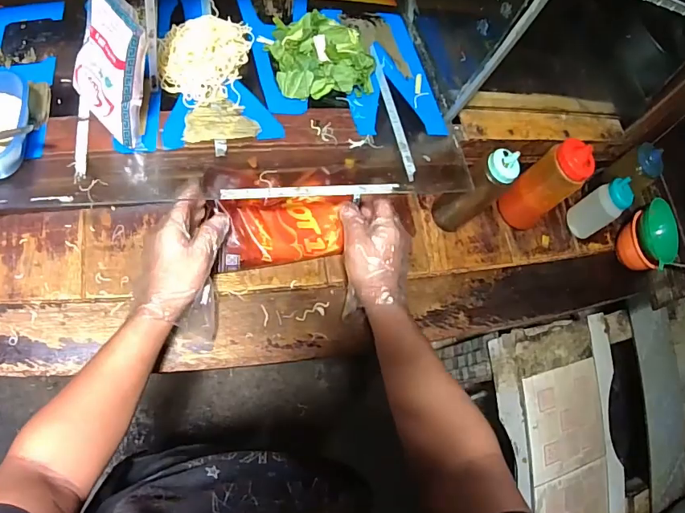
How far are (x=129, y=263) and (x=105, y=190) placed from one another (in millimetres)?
143

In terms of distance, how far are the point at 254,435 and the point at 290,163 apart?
3.526 ft

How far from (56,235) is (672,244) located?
986mm

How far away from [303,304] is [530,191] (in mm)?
372

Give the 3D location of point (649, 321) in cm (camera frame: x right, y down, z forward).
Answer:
(84.4, 18.8, 115.0)

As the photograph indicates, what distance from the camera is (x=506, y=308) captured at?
2.362 ft

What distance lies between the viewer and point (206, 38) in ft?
1.671

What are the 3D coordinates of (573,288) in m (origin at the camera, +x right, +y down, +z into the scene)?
(0.398, 0.060, 0.784)

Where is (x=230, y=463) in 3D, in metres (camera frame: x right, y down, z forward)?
(-0.090, 0.186, 0.406)

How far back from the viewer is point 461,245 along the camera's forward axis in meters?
0.728

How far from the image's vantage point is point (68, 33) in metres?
0.506

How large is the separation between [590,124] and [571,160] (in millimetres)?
170

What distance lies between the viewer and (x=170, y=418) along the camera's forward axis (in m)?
1.318

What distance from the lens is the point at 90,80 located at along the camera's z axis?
0.429 m

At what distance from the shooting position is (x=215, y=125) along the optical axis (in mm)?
518

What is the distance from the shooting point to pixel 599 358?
3.641 ft

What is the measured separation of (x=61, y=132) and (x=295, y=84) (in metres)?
0.274

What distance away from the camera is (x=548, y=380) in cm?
105.2
